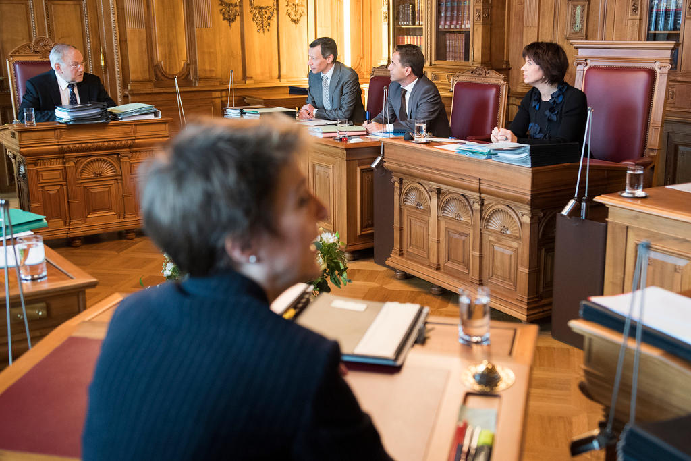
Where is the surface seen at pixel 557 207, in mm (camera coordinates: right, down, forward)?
(972, -105, 3318)

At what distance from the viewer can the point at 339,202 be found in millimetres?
4449

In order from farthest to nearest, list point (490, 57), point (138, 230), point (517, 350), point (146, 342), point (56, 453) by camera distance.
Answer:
point (490, 57)
point (138, 230)
point (517, 350)
point (56, 453)
point (146, 342)

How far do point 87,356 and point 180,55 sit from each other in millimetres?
6259

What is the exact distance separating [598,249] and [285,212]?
2.14 metres

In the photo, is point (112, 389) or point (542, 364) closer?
point (112, 389)

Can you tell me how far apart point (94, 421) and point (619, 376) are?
0.93m

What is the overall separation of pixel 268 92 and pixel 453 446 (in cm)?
690

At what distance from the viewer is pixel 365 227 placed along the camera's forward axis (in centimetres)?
449

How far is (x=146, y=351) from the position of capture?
0.96 metres

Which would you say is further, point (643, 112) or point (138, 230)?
point (138, 230)

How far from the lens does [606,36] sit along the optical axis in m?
5.55

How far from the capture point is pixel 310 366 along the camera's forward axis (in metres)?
0.91

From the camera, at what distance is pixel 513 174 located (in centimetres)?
325

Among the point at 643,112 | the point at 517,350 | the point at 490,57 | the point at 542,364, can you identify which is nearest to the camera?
the point at 517,350

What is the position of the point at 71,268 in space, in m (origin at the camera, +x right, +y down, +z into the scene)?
(-0.87, 0.12, 2.31)

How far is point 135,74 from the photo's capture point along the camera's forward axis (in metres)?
7.13

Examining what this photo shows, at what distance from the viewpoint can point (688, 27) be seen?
5004mm

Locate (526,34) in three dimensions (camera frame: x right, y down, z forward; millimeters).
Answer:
(1559, -1690, 6254)

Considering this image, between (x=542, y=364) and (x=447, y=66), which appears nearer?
(x=542, y=364)

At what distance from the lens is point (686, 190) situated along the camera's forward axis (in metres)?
2.75

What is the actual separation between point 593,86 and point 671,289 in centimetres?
176

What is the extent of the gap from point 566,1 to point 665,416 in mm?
5092
